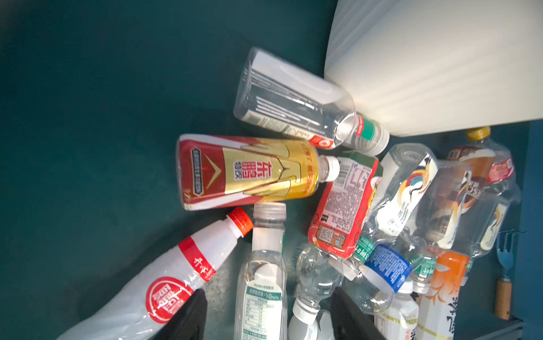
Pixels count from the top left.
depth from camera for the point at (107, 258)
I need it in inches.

It's roughly 7.8 in from the lens.

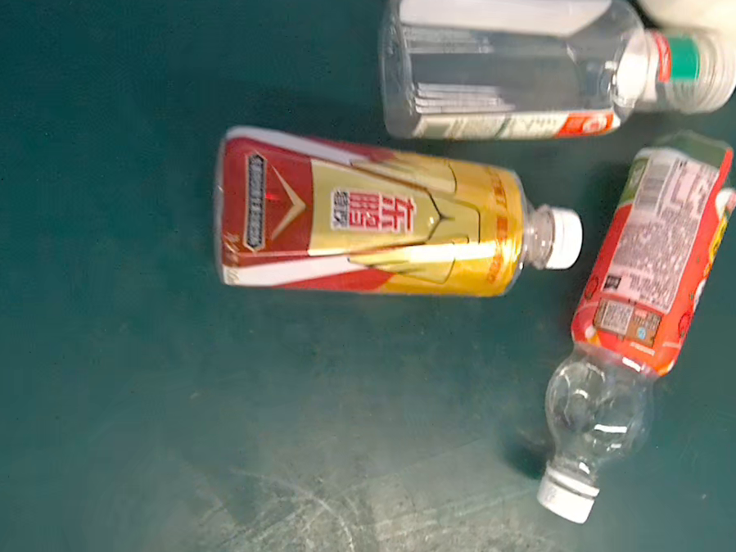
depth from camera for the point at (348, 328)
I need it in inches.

It's roughly 12.2 in from the lens.

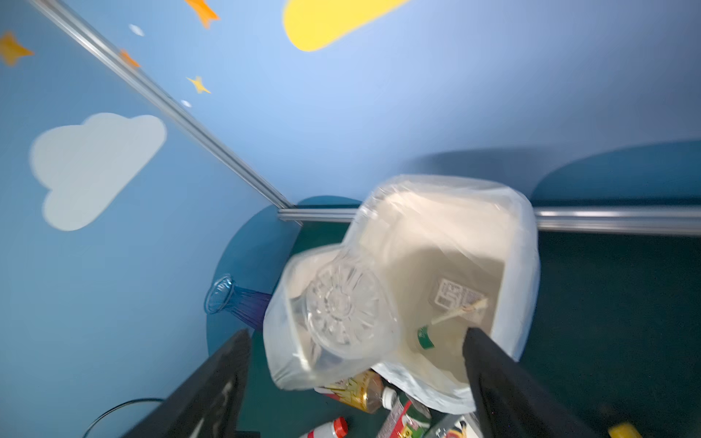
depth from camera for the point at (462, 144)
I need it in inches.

It's roughly 17.4 in from the lens.

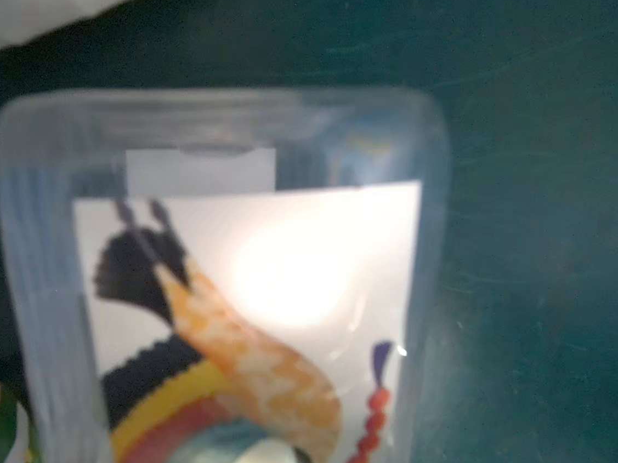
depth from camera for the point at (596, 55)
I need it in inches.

It's roughly 4.5 in from the lens.

